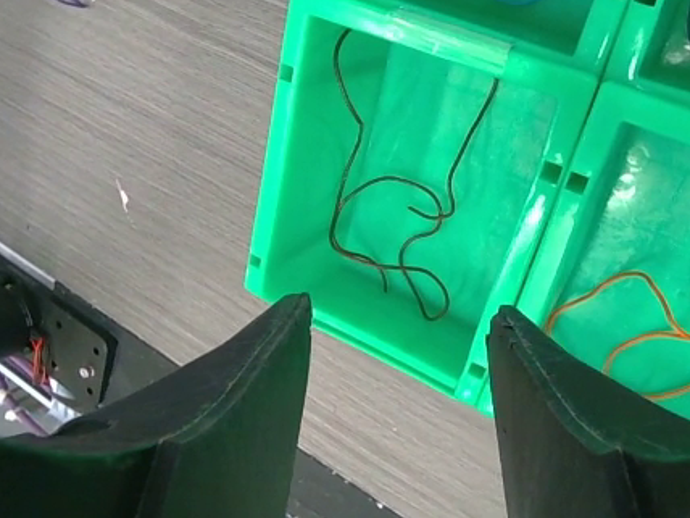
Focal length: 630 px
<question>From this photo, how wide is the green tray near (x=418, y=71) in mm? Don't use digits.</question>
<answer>one hundred seventeen millimetres</answer>
